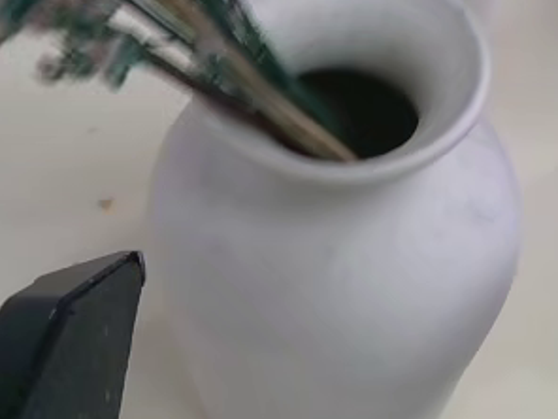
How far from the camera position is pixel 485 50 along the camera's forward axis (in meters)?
0.11

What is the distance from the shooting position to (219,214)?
0.402 ft

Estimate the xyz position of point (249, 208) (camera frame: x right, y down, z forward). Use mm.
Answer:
(-4, 0, 119)

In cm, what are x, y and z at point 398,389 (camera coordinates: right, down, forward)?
(2.2, 3.3, 13.7)

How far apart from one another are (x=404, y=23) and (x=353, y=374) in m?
0.06

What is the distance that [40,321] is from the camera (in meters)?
0.08

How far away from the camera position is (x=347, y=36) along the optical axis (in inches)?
5.09

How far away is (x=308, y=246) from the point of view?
119 millimetres

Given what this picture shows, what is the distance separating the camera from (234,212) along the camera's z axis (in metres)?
0.12

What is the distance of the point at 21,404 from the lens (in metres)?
0.07

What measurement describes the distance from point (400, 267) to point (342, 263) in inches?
0.40

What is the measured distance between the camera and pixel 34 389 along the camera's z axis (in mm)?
68

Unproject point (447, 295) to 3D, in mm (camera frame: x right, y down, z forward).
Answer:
(29, 15, 127)

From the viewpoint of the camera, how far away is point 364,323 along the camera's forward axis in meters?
0.12

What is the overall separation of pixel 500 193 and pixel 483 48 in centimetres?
3.3
